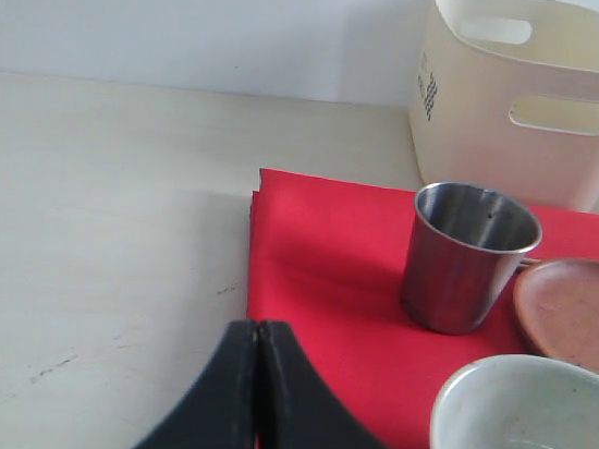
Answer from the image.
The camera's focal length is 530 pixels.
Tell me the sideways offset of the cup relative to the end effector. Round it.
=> right: 12 centimeters
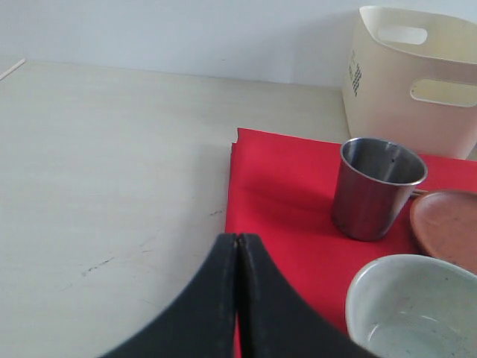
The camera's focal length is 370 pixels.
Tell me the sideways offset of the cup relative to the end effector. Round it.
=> right: 12 centimeters
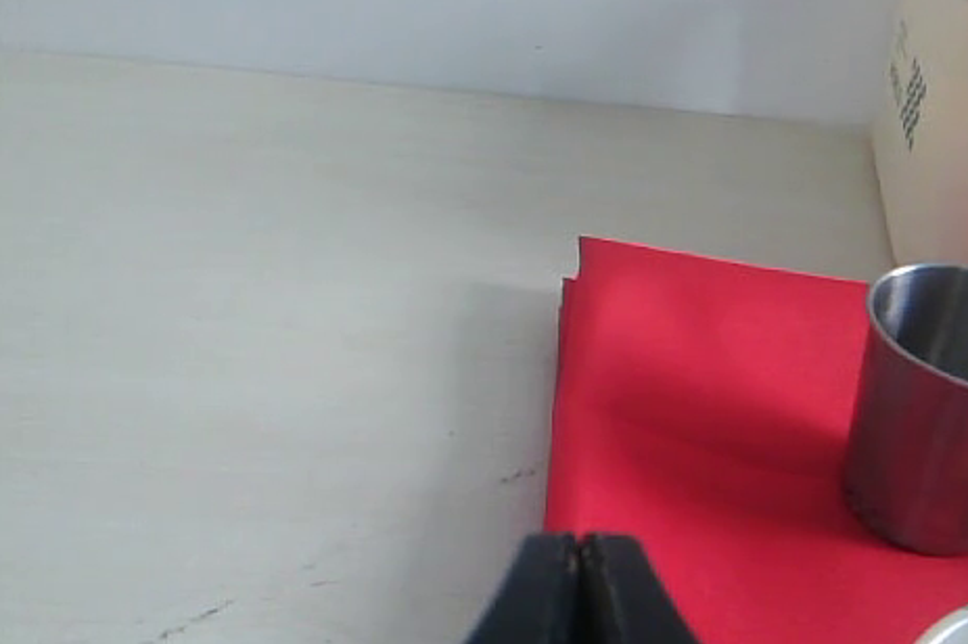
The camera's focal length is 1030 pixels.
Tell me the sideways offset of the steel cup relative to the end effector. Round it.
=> right: 12 centimeters
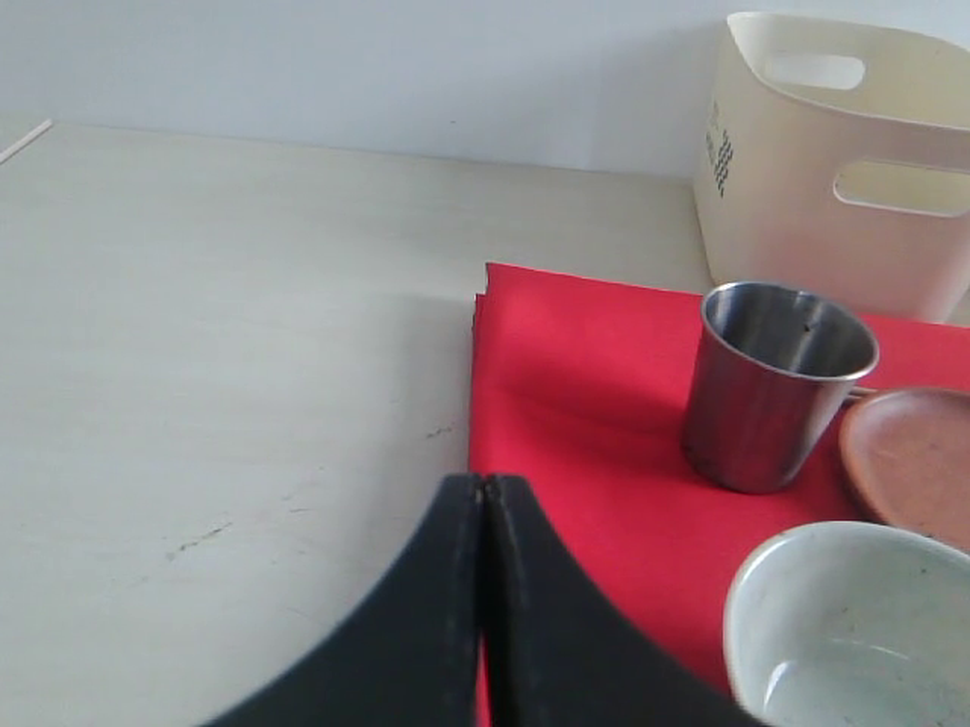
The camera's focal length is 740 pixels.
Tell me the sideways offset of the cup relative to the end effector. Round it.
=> right: 12 centimeters
